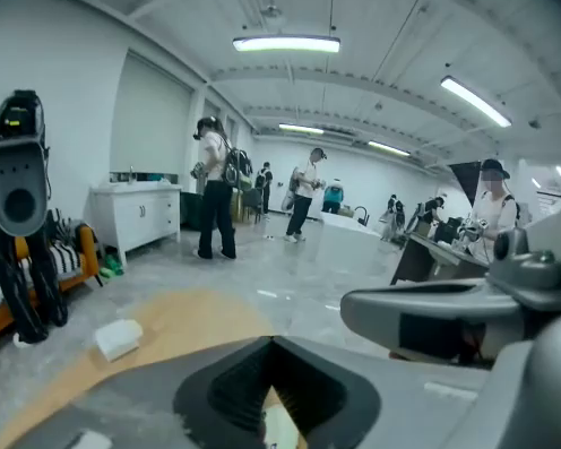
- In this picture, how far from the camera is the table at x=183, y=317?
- 46.5 cm
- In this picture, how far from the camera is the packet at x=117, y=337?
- 25.4 cm
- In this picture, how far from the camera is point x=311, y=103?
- 331.6 cm
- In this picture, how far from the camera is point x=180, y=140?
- 258.9 cm
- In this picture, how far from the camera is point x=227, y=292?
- 130.5 cm
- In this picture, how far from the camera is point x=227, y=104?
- 348.6 cm
